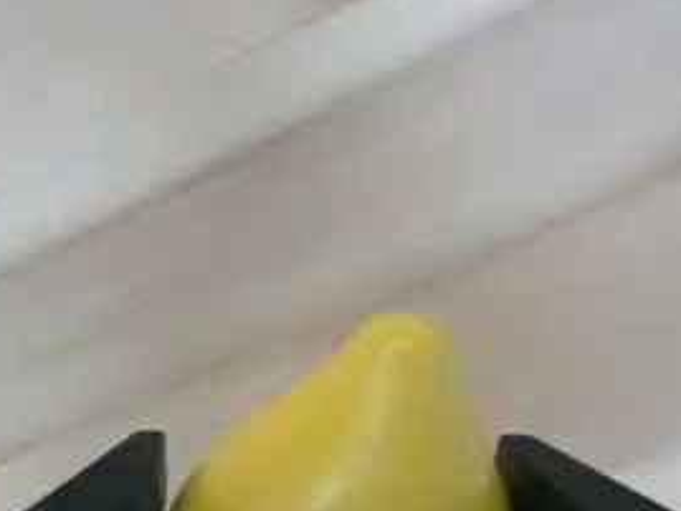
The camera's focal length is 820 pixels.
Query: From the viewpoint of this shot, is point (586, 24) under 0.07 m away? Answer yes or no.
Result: No.
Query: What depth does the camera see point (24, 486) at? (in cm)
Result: 14.0 cm.
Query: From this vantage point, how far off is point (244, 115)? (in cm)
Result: 13.5 cm.
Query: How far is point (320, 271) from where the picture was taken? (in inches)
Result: 5.5 in.
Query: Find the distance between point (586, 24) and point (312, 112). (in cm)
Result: 4.5 cm.
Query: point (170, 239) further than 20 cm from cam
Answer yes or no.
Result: No.
